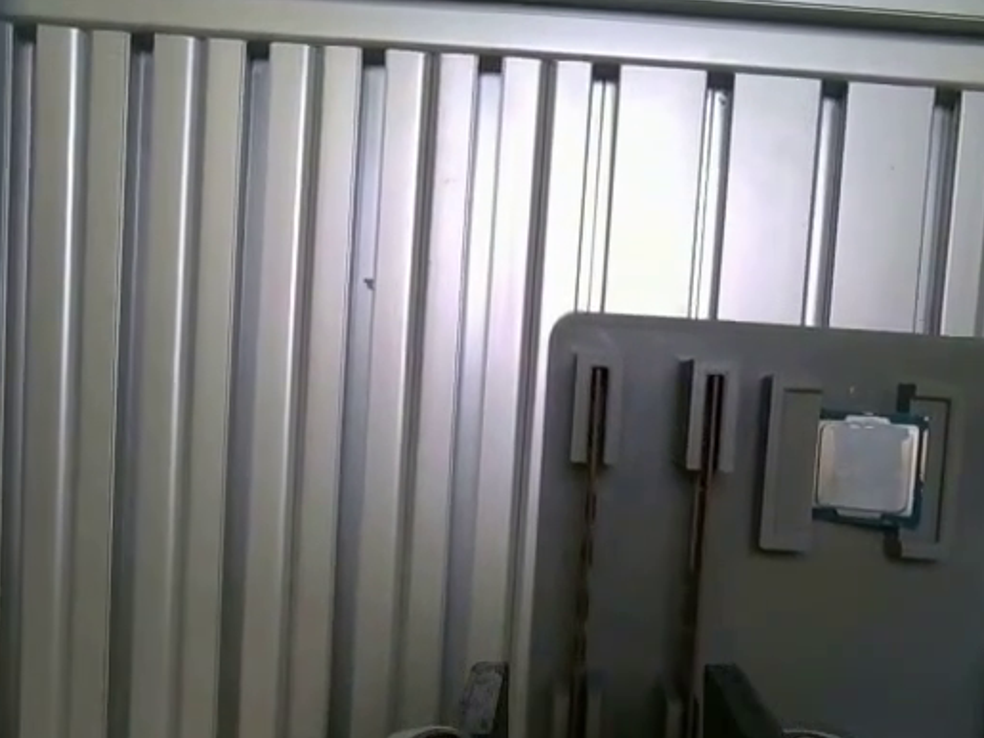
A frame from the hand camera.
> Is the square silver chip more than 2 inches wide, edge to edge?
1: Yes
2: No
2: No
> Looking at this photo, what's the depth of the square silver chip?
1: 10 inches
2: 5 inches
1: 10 inches
